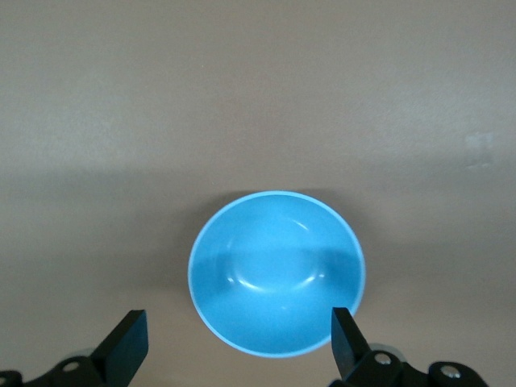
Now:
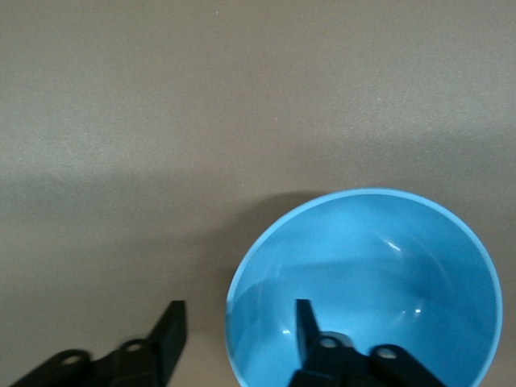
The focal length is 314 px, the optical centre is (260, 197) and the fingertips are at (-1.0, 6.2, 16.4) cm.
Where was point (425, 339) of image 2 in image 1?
[325, 292]
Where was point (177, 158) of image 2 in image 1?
[169, 161]
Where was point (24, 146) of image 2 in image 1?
[66, 146]
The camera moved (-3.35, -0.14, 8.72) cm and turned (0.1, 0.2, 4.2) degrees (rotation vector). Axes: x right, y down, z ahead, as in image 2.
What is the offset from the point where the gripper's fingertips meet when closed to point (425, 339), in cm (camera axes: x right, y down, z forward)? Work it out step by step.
In image 1: (325, 292)
Lens distortion: small
Corrected for the turn = (325, 292) rotated by (-0.1, -0.2, -4.2) degrees = (331, 288)
Shift in x = 331 − 425 = -94 px
Pixels from centre = 331 − 260 = 71 px
Depth = (focal length × move right − pixels from centre × move ahead) ÷ shift = (314 × (-3.35) − 71 × 8.72) ÷ (-94) = (-1051.9 − 619.12) ÷ (-94) = -1671.02 ÷ (-94) = 17.8 cm
Right of the camera ≈ 9.5 cm
Down from the camera ≈ 8.2 cm
From the fingertips = (right, down, depth) − fingertips = (9.5, 8.2, 17.8) − (-1.0, 6.2, 16.4) = (10.5, 2.0, 1.4) cm
Would the fingertips close on that exact spot? no
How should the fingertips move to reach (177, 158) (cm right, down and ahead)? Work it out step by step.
In image 1: (169, 161)
Lens distortion: small
Corrected for the turn = (169, 161) rotated by (-0.1, -0.2, -4.2) degrees = (165, 168)
Shift in x = 165 − 177 = -12 px
Pixels from centre = 165 − 260 = -95 px
Depth = (focal length × move right − pixels from centre × move ahead) ÷ shift = (314 × (-3.35) − (-95) × 8.72) ÷ (-12) = (-1051.9 − (-828.4)) ÷ (-12) = -223.5 ÷ (-12) = 18.6 cm
Right of the camera = (x − centre x) × depth ÷ focal length = (177 − 260) × 18.6 ÷ 314 = -4.9 cm
Down from the camera = (y − centre y) × depth ÷ focal length = (158 − 197) × 18.6 ÷ 314 = -2.3 cm
From the fingertips = (right, down, depth) − fingertips = (-4.9, -2.3, 18.6) − (-1.0, 6.2, 16.4) = (-3.9, -8.5, 2.2) cm
Would the fingertips close on that exact spot? no
